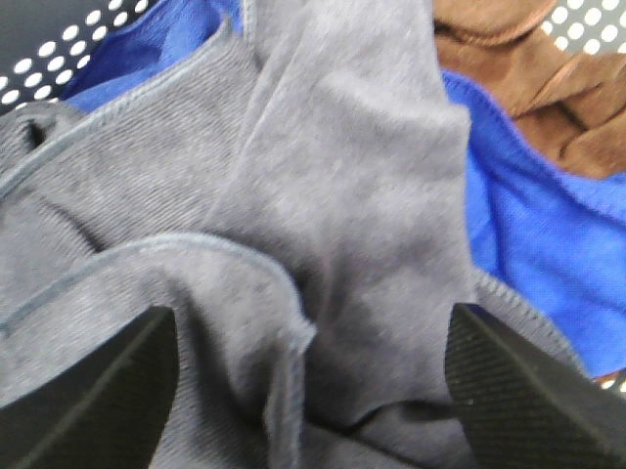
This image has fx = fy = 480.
Q: By how much should the gripper move forward to bring its tips level with the blue cloth @ column 546, row 229 in cm? Leave out the unit.
A: 8.7
Q: Lateral offset direction of the blue cloth @ column 546, row 229 relative to the TCP: left or right?
A: right
